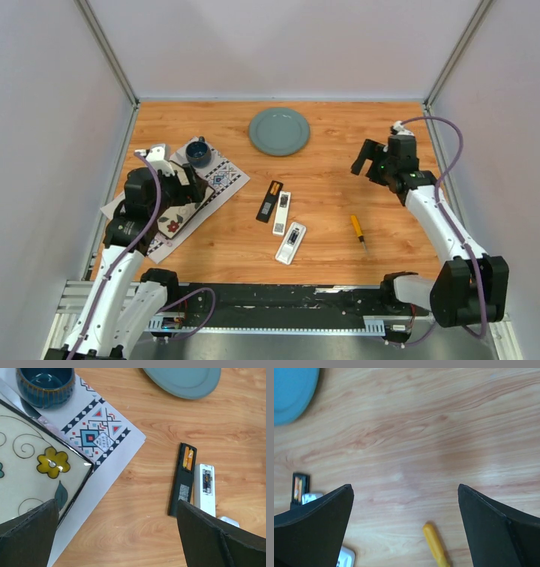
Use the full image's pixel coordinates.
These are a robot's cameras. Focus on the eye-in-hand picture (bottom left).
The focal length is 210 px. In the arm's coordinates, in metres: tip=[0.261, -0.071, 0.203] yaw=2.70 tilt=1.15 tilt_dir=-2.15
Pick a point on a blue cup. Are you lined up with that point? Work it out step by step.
Blue cup: at (45, 381)
Going straight down, the gripper lands at: (81, 516)
Error right in the picture ≈ -0.072 m
Error up in the picture ≈ 0.215 m
Picture right, in the arm's axes = (cos(yaw), sin(yaw)) = (cos(2.70), sin(2.70)) = (-0.904, 0.427)
Picture up, in the arm's axes = (-sin(yaw), cos(yaw)) = (-0.427, -0.904)
Move = error right · picture right + error up · picture up = -0.072 · (-0.904, 0.427) + 0.215 · (-0.427, -0.904) = (-0.027, -0.225) m
Goal = tip + move = (0.261, -0.071) + (-0.027, -0.225) = (0.234, -0.296) m
Length of the move = √((-0.027)² + (-0.225)²) = 0.227 m
Lined up (within 0.02 m)? 0.227 ≥ 0.02, so no
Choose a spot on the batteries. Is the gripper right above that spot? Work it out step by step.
Batteries: at (188, 457)
Going straight down, the gripper lands at: (81, 516)
Error right in the picture ≈ 0.204 m
Error up in the picture ≈ 0.121 m
Picture right, in the arm's axes = (cos(yaw), sin(yaw)) = (cos(2.70), sin(2.70)) = (-0.904, 0.427)
Picture up, in the arm's axes = (-sin(yaw), cos(yaw)) = (-0.427, -0.904)
Move = error right · picture right + error up · picture up = 0.204 · (-0.904, 0.427) + 0.121 · (-0.427, -0.904) = (-0.236, -0.022) m
Goal = tip + move = (0.261, -0.071) + (-0.236, -0.022) = (0.025, -0.093) m
Length of the move = √((-0.236)² + (-0.022)²) = 0.237 m
Lined up (within 0.02 m)? 0.237 ≥ 0.02, so no
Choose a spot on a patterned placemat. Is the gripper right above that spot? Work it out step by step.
Patterned placemat: at (104, 438)
Going straight down, the gripper lands at: (81, 516)
Error right in the picture ≈ 0.034 m
Error up in the picture ≈ 0.139 m
Picture right, in the arm's axes = (cos(yaw), sin(yaw)) = (cos(2.70), sin(2.70)) = (-0.904, 0.427)
Picture up, in the arm's axes = (-sin(yaw), cos(yaw)) = (-0.427, -0.904)
Move = error right · picture right + error up · picture up = 0.034 · (-0.904, 0.427) + 0.139 · (-0.427, -0.904) = (-0.090, -0.111) m
Goal = tip + move = (0.261, -0.071) + (-0.090, -0.111) = (0.171, -0.182) m
Length of the move = √((-0.090)² + (-0.111)²) = 0.143 m
Lined up (within 0.02 m)? 0.143 ≥ 0.02, so no
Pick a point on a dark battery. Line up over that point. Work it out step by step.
Dark battery: at (206, 481)
Going straight down, the gripper lands at: (81, 516)
Error right in the picture ≈ 0.237 m
Error up in the picture ≈ 0.073 m
Picture right, in the arm's axes = (cos(yaw), sin(yaw)) = (cos(2.70), sin(2.70)) = (-0.904, 0.427)
Picture up, in the arm's axes = (-sin(yaw), cos(yaw)) = (-0.427, -0.904)
Move = error right · picture right + error up · picture up = 0.237 · (-0.904, 0.427) + 0.073 · (-0.427, -0.904) = (-0.245, 0.035) m
Goal = tip + move = (0.261, -0.071) + (-0.245, 0.035) = (0.016, -0.036) m
Length of the move = √((-0.245)² + 0.035²) = 0.247 m
Lined up already (within 0.02 m)? 0.247 ≥ 0.02, so no
